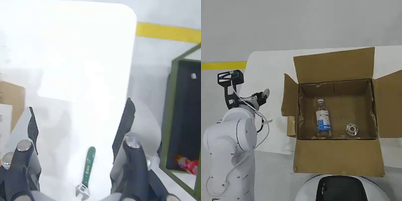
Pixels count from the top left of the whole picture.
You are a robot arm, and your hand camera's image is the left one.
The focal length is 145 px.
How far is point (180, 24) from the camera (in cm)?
96.0
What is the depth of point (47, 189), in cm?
42.3
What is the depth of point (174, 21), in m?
0.964
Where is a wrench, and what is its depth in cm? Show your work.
Pixel: (85, 172)
Endpoints: (82, 195), (88, 148)
Apparent span = √((88 - 82)² + (195 - 148)²) = 47 px
Actual span ≈ 13.4 cm
Depth = focal length × actual span / apparent span = 145 × 13.4 / 47 = 41.3 cm
